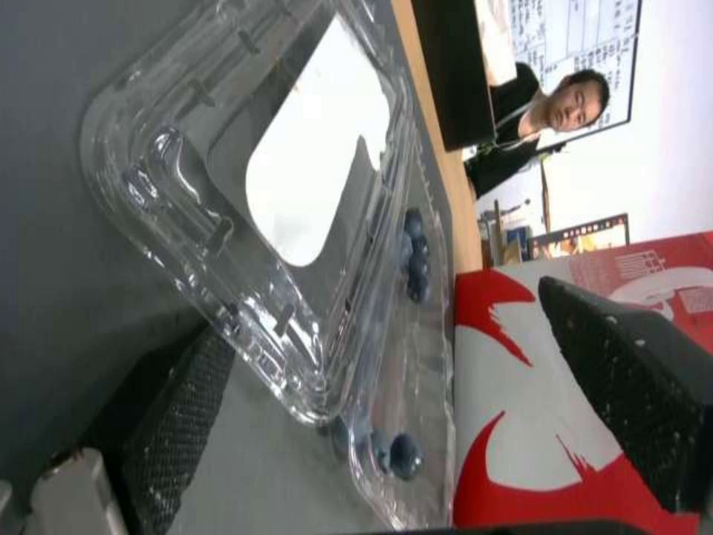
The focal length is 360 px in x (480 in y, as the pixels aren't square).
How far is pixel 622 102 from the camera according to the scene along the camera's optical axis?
246.7 centimetres

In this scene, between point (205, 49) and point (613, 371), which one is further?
point (205, 49)

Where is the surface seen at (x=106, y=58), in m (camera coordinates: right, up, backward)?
(-0.063, 0.042, -0.090)

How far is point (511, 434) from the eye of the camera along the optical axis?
339 mm

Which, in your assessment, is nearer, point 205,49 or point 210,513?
point 210,513

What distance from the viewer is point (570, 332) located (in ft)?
0.338

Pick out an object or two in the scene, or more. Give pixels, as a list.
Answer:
- clear lid (297, 186)

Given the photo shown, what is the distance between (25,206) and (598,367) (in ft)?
0.435

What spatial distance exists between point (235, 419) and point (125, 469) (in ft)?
0.169

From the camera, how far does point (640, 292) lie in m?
0.356

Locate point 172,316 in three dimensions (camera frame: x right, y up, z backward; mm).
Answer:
(-50, -8, -99)

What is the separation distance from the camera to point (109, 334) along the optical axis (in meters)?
0.083

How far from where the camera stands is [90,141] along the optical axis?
0.275ft

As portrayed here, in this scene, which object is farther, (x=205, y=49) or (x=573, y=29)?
(x=573, y=29)

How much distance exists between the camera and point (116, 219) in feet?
0.288

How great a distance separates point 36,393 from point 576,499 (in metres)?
0.352

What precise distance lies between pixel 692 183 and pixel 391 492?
3659 mm

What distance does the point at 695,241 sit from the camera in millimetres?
373
